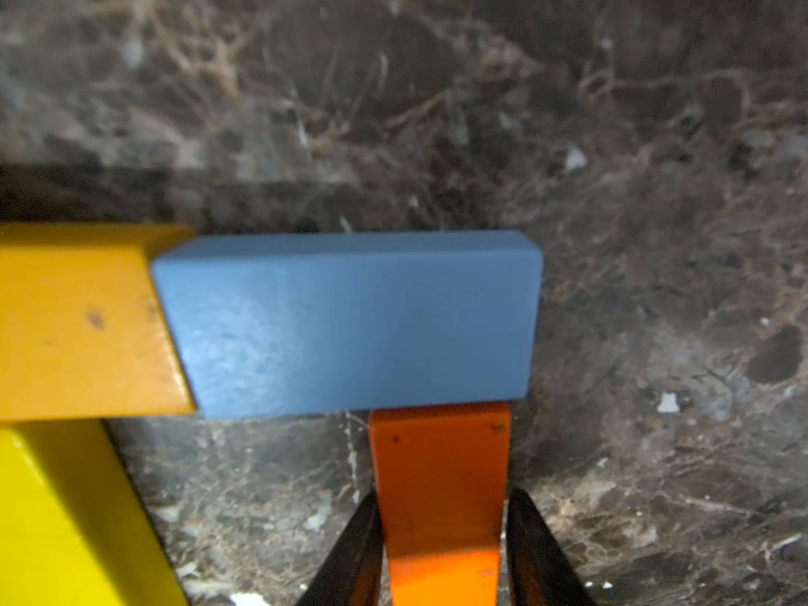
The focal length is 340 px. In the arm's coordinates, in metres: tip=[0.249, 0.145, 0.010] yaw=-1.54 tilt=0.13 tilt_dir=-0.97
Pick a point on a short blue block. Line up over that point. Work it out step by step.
Short blue block: at (314, 322)
Spot straight below the gripper: (444, 501)
Offset right in the picture ≈ -0.024 m
Offset up in the picture ≈ 0.059 m
Picture right, in the arm's axes = (cos(yaw), sin(yaw)) = (cos(-1.54), sin(-1.54)) = (0.031, -1.000)
Picture up, in the arm's axes = (-sin(yaw), cos(yaw)) = (1.000, 0.031)
Move = offset right × picture right + offset up × picture up = -0.024 × (0.031, -1.000) + 0.059 × (1.000, 0.031) = (0.058, 0.026) m
Target = tip + move = (0.249, 0.145) + (0.058, 0.026) = (0.307, 0.171) m
Distance to move = √(0.058² + 0.026²) = 0.064 m
Already lined up (within 0.02 m)? 0.064 ≥ 0.02, so no
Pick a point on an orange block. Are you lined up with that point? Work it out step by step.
Orange block: at (439, 447)
Spot straight below the gripper: (444, 501)
Offset right in the picture ≈ -0.002 m
Offset up in the picture ≈ 0.029 m
Picture right, in the arm's axes = (cos(yaw), sin(yaw)) = (cos(-1.54), sin(-1.54)) = (0.031, -1.000)
Picture up, in the arm's axes = (-sin(yaw), cos(yaw)) = (1.000, 0.031)
Move = offset right × picture right + offset up × picture up = -0.002 × (0.031, -1.000) + 0.029 × (1.000, 0.031) = (0.029, 0.003) m
Target = tip + move = (0.249, 0.145) + (0.029, 0.003) = (0.278, 0.148) m
Distance to move = √(0.029² + 0.003²) = 0.029 m
Lined up (within 0.02 m)? 0.029 ≥ 0.02, so no
